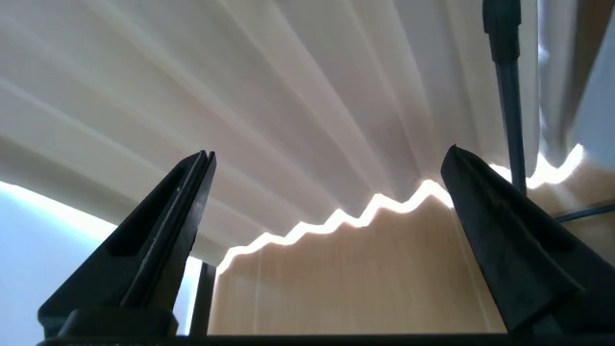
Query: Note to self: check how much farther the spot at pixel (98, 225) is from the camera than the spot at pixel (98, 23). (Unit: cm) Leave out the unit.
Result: 50.9
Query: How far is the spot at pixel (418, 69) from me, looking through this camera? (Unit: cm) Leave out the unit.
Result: 62.0
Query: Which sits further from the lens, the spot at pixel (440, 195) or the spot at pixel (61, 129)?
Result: spot at pixel (440, 195)
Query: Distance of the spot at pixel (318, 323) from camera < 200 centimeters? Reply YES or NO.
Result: YES
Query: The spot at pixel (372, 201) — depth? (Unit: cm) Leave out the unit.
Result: 107.6
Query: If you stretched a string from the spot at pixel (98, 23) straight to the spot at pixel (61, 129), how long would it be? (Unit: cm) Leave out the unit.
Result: 33.1
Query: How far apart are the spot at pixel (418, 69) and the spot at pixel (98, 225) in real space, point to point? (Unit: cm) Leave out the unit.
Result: 106.9
